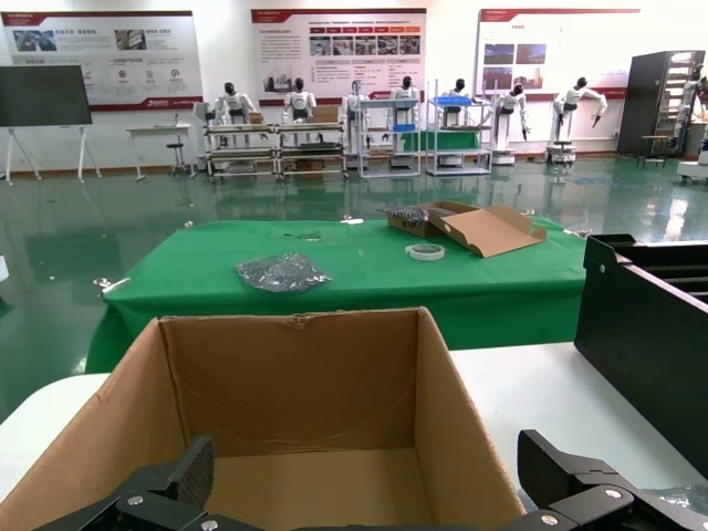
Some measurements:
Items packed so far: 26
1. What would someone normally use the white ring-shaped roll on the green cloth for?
Sealing or sticking things together
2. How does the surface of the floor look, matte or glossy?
Glossy, with visible reflections
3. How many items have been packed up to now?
26 items
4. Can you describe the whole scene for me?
An open, empty cardboard box sits on a white table in front of the gripper, with a black container to the right. Behind it is a table draped in green cloth holding crumpled clear plastic, a roll of tape and another open carton. Along the far wall, a row of white and black robots stands near shelving racks, with posters above them.
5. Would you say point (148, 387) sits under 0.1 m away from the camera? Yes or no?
no
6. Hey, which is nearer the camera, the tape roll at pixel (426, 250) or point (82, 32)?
the tape roll at pixel (426, 250)
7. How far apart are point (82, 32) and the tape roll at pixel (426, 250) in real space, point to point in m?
7.31 m
